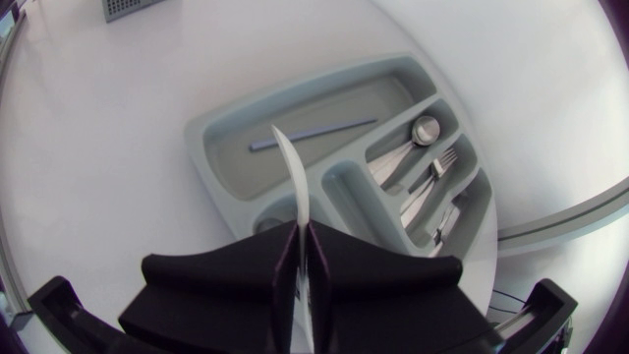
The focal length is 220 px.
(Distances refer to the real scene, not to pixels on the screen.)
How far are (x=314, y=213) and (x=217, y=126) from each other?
0.11 m

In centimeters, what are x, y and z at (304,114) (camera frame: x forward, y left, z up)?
(24.8, 0.2, 5.8)

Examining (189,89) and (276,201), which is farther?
(189,89)

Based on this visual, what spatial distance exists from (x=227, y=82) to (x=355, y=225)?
0.20m

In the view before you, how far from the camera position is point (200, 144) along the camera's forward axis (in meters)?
0.16

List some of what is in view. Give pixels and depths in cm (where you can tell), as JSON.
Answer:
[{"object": "metal spoon", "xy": [425, 130], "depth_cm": 30.0}, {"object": "thin white utensil", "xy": [293, 172]}]

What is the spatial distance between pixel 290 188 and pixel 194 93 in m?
0.14

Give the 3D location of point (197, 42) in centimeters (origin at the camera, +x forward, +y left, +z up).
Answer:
(22.9, 13.8, 15.6)

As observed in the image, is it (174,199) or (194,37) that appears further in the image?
(194,37)

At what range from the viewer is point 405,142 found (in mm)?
294

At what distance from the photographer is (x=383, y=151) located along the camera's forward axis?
0.27m

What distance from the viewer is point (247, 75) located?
0.24m

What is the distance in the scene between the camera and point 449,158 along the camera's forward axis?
0.30 m

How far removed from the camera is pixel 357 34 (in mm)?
367

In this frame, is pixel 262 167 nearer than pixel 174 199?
No

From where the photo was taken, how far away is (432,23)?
1.397ft

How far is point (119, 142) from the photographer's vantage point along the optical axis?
15.9cm

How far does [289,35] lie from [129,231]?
318mm
